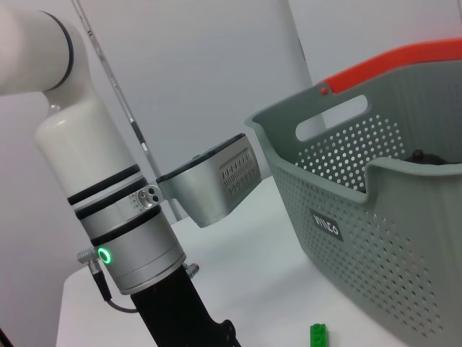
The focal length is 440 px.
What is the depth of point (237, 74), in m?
0.801
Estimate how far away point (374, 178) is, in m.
0.296
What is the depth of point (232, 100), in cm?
81.4
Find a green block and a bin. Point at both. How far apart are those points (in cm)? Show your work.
Green block: at (317, 336), depth: about 43.0 cm
Bin: at (375, 210), depth: about 32.1 cm
Offset in the image plane: about 13.4 cm
Depth offset = 43.0 - 32.1 = 10.9 cm
Distance = sqrt(offset in the image plane^2 + depth offset^2) = sqrt(13.4^2 + 10.9^2) = 17.3 cm
